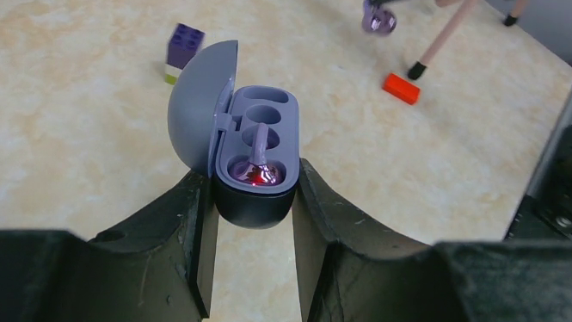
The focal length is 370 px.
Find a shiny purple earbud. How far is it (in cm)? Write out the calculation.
Pixel: (378, 21)
Edge pixels: (369, 32), (383, 8)
Span in the image = √((383 - 369)² + (32 - 8)²) = 28 px
Actual span ≈ 1.7 cm
Distance from the camera = focal length · actual span / span in the image = 370 · 1.7 / 28 = 22.5 cm
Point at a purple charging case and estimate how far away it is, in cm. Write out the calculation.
Pixel: (216, 114)
Edge pixels: (189, 62), (292, 202)
Span in the image = √((292 - 189)² + (202 - 62)²) = 174 px
Actual span ≈ 5.8 cm
Distance from the camera = focal length · actual span / span in the image = 370 · 5.8 / 174 = 12.3 cm
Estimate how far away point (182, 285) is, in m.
0.080
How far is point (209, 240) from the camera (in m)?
0.122
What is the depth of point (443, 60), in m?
0.598
